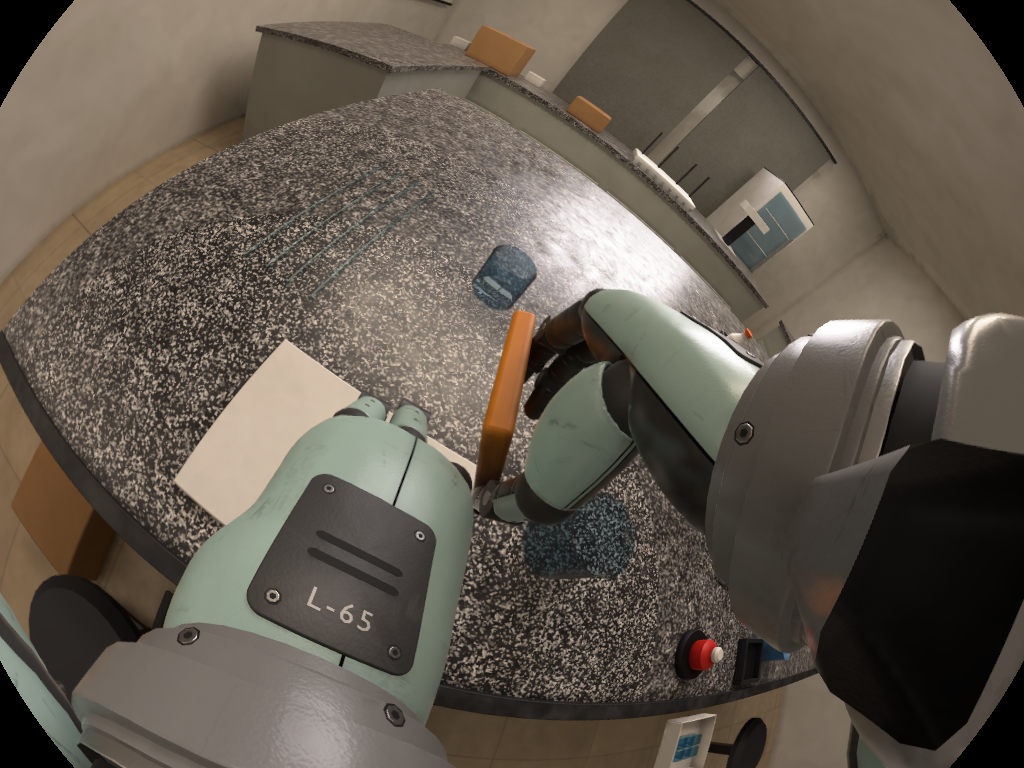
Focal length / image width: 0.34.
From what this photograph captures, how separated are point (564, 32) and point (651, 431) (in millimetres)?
5026

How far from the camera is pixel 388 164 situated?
73.1cm

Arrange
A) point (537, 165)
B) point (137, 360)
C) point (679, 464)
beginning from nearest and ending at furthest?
point (679, 464) < point (137, 360) < point (537, 165)

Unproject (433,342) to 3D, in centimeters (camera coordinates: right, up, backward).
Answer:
(-12.7, 6.7, -55.8)

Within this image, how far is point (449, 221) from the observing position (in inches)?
28.88

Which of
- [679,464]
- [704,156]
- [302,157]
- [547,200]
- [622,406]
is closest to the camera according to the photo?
[679,464]

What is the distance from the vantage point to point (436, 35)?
2.928 m

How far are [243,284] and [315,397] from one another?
23.2 centimetres

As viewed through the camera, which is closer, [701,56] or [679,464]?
[679,464]

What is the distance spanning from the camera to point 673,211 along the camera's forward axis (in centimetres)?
267.5

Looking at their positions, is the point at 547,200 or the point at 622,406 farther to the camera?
the point at 547,200

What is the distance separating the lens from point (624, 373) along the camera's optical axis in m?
0.087

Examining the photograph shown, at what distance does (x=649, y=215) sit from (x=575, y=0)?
10.088 ft

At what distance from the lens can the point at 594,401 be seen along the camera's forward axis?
88 millimetres

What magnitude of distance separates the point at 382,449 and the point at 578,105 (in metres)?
3.293

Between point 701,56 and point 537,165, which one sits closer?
point 537,165

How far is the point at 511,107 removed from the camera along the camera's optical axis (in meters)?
2.351

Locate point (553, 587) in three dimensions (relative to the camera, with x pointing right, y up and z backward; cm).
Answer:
(6.2, -30.3, -46.0)

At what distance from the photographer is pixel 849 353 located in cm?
3.3

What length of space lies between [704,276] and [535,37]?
11.770 ft

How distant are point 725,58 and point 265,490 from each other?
4956mm

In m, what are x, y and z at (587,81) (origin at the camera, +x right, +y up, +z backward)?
(0.891, 3.569, -2.990)

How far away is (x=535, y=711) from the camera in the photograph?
33.1cm
